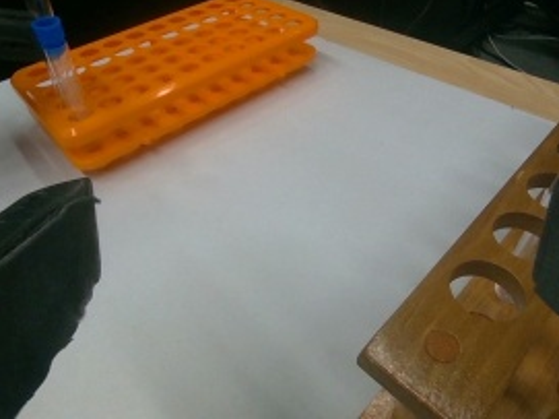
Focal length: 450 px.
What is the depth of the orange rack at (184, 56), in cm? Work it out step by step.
Physical size ≈ 24.3 cm
Edge pixels: (44, 126), (314, 18)
Size in the image = √((314 - 44)² + (126 - 18)²) = 291 px
Depth = focal length × physical size / size in the image = 450 × 24.3 / 291 = 37.6 cm
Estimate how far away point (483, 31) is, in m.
1.73
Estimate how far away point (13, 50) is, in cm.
28.0
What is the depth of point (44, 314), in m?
0.07
